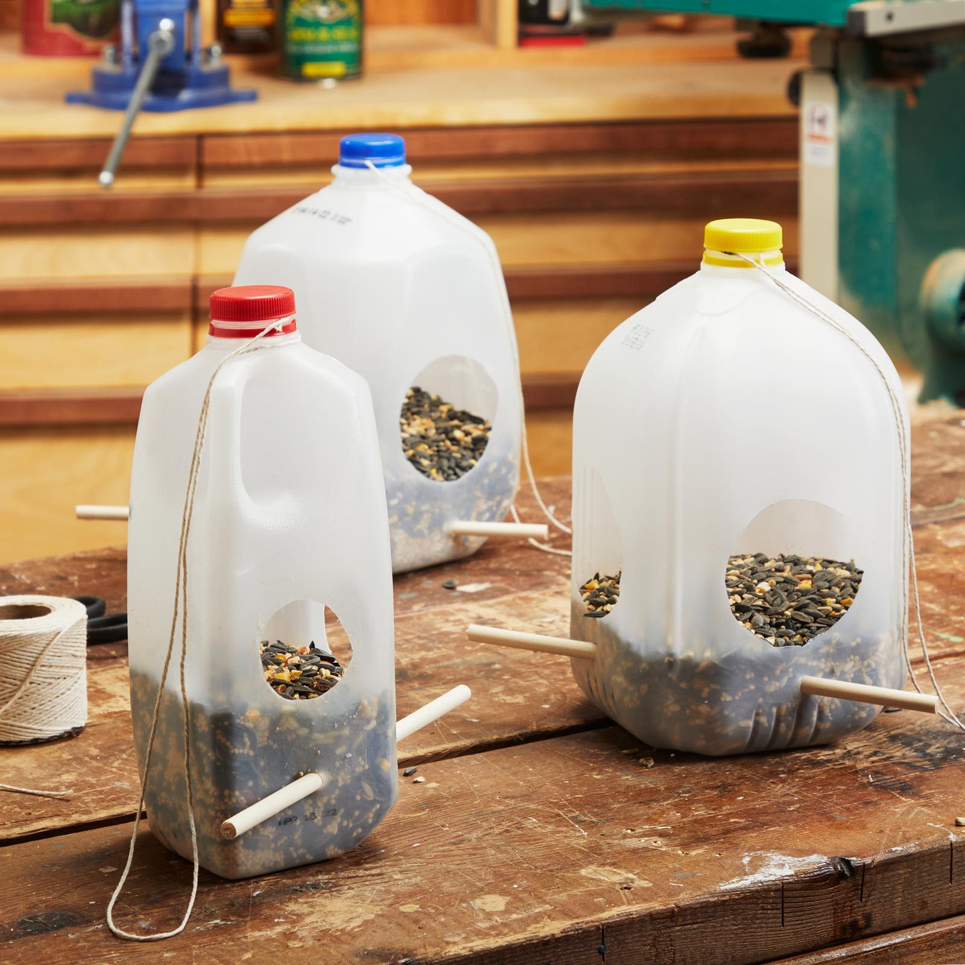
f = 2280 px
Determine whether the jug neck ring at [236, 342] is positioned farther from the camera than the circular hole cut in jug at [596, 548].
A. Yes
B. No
B
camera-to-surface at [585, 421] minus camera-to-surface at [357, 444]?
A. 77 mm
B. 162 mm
B
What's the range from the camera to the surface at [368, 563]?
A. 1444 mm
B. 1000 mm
B
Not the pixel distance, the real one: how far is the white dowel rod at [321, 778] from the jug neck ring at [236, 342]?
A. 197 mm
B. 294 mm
A
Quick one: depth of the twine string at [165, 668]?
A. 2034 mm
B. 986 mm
B
